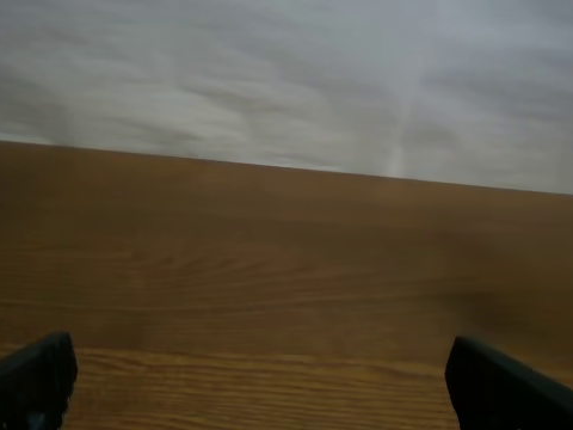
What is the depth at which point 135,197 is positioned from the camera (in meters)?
0.485

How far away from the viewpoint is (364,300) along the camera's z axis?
0.387 metres

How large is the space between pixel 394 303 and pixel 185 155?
402 mm

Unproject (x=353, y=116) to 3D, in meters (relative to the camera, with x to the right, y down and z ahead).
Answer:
(0.104, -0.154, 0.612)

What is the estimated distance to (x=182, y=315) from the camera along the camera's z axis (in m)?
0.330

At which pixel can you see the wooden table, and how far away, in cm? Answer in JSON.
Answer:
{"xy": [240, 263], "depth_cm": 40.7}

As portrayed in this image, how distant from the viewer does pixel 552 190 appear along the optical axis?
0.711 meters

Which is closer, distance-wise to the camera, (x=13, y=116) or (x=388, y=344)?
(x=388, y=344)

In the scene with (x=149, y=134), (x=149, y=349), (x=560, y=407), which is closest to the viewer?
(x=560, y=407)

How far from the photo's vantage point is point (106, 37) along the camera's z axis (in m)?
0.517

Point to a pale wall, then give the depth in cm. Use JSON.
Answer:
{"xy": [265, 72], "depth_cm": 56.6}

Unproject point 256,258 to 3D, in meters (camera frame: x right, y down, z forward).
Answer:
(-0.034, 0.047, 0.417)

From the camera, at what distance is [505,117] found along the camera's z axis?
0.635m

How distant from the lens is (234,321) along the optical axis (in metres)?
0.335

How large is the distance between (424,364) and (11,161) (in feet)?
1.877

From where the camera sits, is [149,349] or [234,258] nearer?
[149,349]

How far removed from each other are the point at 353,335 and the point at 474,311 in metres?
0.141

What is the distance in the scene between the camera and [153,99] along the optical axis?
56.8 cm

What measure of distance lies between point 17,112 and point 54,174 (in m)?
0.143
